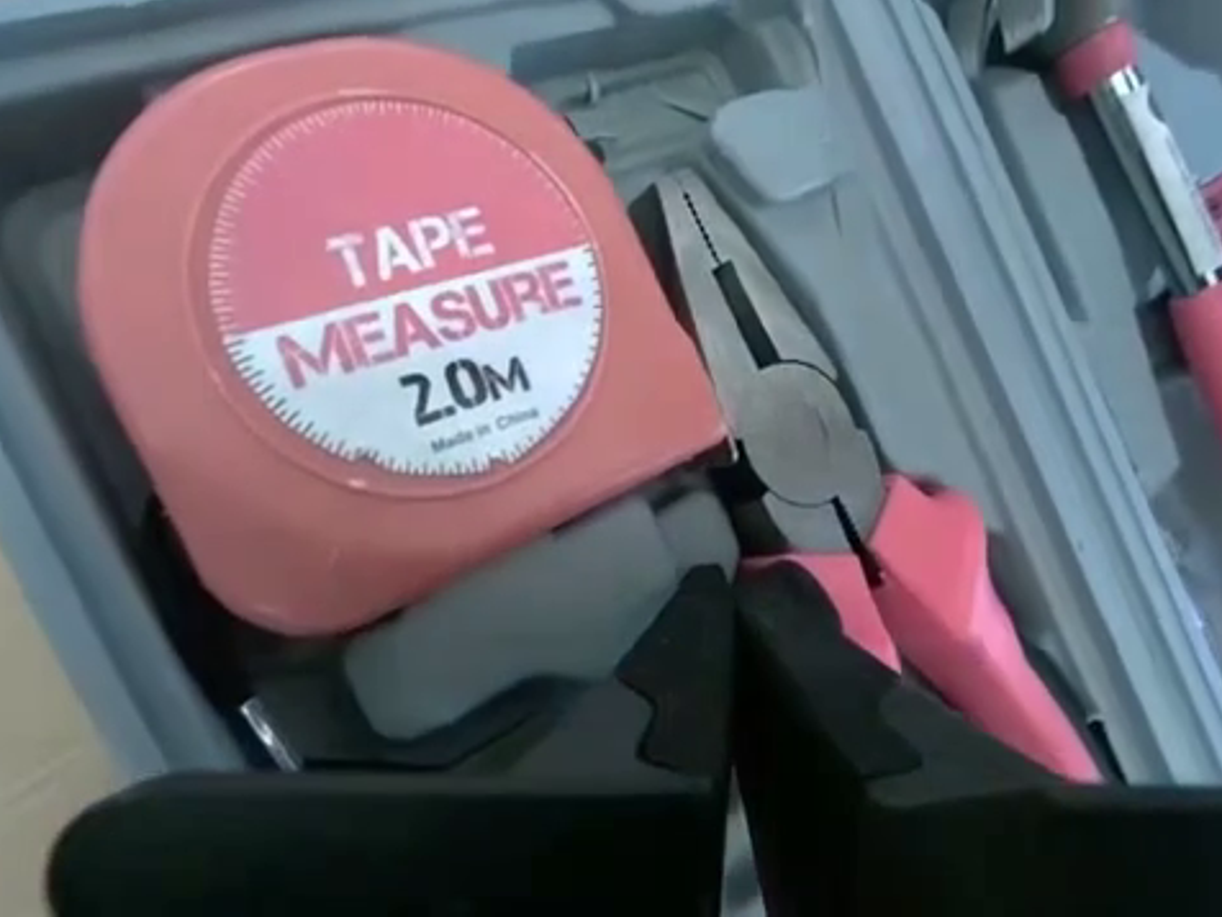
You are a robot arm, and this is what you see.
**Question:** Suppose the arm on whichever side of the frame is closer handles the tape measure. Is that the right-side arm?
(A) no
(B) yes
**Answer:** A

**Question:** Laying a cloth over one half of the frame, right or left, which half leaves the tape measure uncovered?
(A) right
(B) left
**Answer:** A

